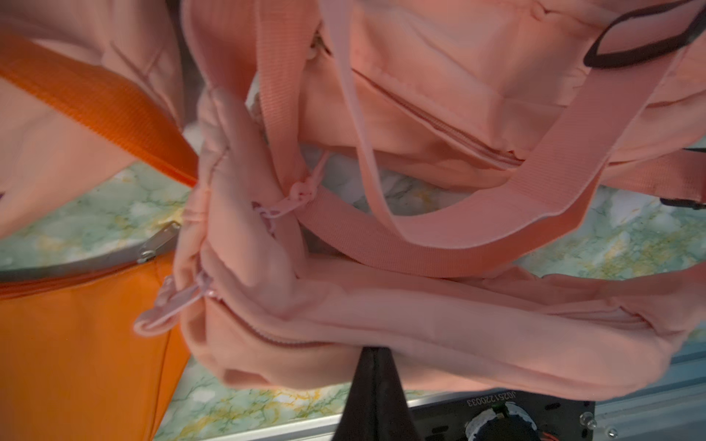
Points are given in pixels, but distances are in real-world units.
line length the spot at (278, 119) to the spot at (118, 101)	7.7 cm.
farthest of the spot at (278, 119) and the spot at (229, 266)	The spot at (278, 119).
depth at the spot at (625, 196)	22.1 cm.
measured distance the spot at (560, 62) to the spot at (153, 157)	22.6 cm.
